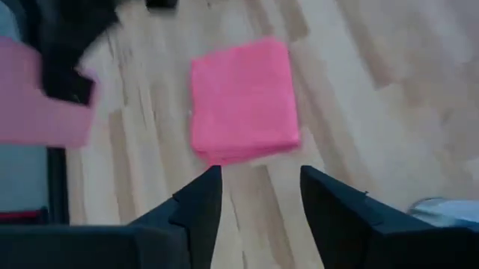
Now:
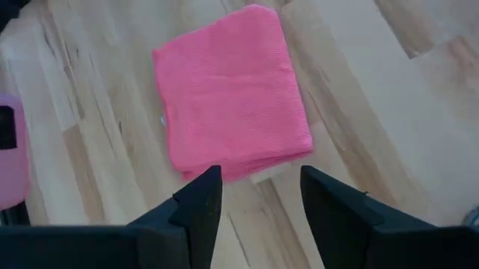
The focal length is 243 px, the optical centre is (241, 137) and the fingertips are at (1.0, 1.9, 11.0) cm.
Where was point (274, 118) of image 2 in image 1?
[274, 119]
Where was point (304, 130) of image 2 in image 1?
[294, 130]
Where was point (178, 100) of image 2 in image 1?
[204, 100]
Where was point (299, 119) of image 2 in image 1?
[291, 122]
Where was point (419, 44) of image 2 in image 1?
[383, 79]
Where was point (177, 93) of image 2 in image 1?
[205, 94]
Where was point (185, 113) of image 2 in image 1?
[207, 110]
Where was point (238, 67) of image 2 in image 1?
[252, 81]
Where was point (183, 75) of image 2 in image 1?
[211, 81]
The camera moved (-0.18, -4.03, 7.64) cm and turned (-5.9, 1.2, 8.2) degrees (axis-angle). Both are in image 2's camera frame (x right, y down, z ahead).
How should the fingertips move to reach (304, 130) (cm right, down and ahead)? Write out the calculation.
In image 1: (294, 130)
Lens distortion: small
With the camera's turn undone = (294, 130) rotated by (5.9, -1.2, -8.2) degrees = (286, 98)
Parallax in y = 98 - 130 = -32 px
Pixels from centre = 98 - 137 = -39 px
Depth = (focal length * move down - pixels from centre * move ahead) / parallax = (243 * (-4.03) - (-39) * 7.64) / (-32) = (-979.29 - (-297.96)) / (-32) = -681.33 / (-32) = 21.3 cm
Right of the camera = (x - centre x) * depth / focal length = (304 - 241) * 21.3 / 243 = 5.5 cm
Down from the camera = (y - centre y) * depth / focal length = (130 - 137) * 21.3 / 243 = -0.6 cm
From the fingertips = (right, down, depth) - fingertips = (5.5, -0.6, 21.3) - (1.0, 1.9, 11.0) = (4.5, -2.5, 10.3) cm
Between the fingers? no
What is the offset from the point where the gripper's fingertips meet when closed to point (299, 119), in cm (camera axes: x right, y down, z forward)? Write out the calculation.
In image 1: (291, 122)
Lens distortion: small
With the camera's turn undone = (291, 122) rotated by (5.9, -1.2, -8.2) degrees = (282, 90)
Parallax in y = 90 - 119 = -29 px
Pixels from centre = 90 - 137 = -47 px
Depth = (focal length * move down - pixels from centre * move ahead) / parallax = (243 * (-4.03) - (-47) * 7.64) / (-29) = (-979.29 - (-359.08)) / (-29) = -620.21 / (-29) = 21.4 cm
Right of the camera = (x - centre x) * depth / focal length = (299 - 241) * 21.4 / 243 = 5.1 cm
Down from the camera = (y - centre y) * depth / focal length = (119 - 137) * 21.4 / 243 = -1.6 cm
From the fingertips = (right, down, depth) - fingertips = (5.1, -1.6, 21.4) - (1.0, 1.9, 11.0) = (4.1, -3.5, 10.4) cm
Between the fingers? no
